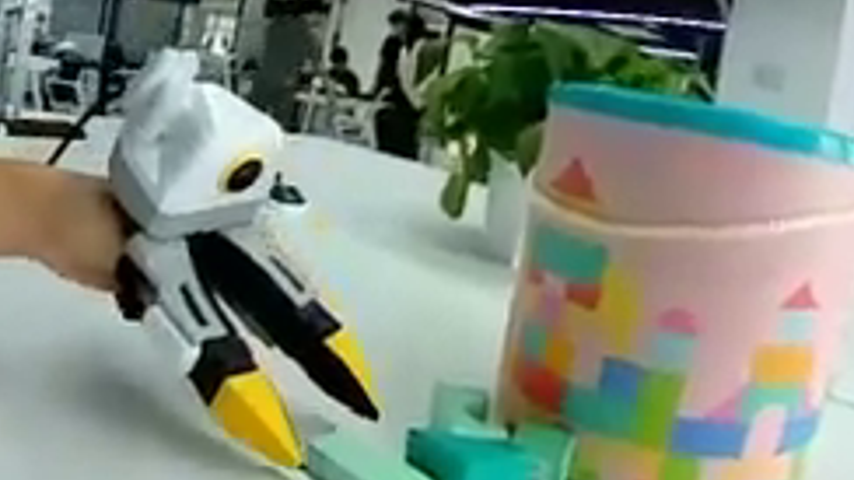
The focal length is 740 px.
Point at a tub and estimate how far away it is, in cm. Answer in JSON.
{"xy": [680, 310], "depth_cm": 33.9}
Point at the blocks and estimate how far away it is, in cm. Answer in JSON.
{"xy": [449, 464], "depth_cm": 31.7}
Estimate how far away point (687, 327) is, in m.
0.339
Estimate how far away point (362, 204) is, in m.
1.091
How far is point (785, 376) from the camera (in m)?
0.347
